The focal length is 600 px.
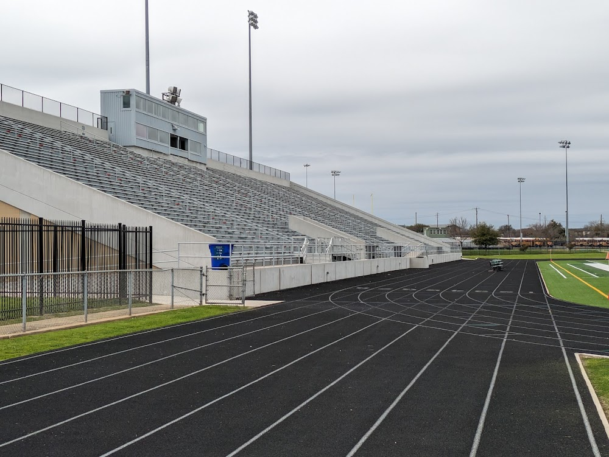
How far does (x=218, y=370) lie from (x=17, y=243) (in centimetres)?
1029

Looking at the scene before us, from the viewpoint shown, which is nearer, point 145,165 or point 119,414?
point 119,414

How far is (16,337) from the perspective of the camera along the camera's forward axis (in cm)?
1348

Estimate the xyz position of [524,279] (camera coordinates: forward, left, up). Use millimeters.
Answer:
(34500, -12564, -2919)

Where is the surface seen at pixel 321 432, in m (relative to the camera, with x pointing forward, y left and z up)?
(6.86, -0.20, -2.31)

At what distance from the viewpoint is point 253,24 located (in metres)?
55.8

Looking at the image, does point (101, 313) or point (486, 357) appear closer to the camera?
point (486, 357)

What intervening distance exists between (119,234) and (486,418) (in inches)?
608

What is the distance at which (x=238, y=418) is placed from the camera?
7391 mm

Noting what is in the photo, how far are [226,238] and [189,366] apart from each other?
1882 cm

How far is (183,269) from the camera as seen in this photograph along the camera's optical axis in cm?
2203

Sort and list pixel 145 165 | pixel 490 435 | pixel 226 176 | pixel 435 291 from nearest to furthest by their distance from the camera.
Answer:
1. pixel 490 435
2. pixel 435 291
3. pixel 145 165
4. pixel 226 176

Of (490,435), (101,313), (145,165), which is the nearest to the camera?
(490,435)

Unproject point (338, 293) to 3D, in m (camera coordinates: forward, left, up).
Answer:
(25.64, -1.43, -2.74)

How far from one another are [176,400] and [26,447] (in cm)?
224

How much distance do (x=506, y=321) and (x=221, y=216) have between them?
64.3 feet

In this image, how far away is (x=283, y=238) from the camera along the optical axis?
111 ft

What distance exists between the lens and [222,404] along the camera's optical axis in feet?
26.5

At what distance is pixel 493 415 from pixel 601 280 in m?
27.6

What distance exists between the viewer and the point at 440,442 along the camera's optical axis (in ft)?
21.4

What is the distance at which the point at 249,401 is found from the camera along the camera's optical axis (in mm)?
8188

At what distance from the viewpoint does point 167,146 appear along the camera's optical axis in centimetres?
4391

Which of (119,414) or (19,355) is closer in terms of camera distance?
(119,414)
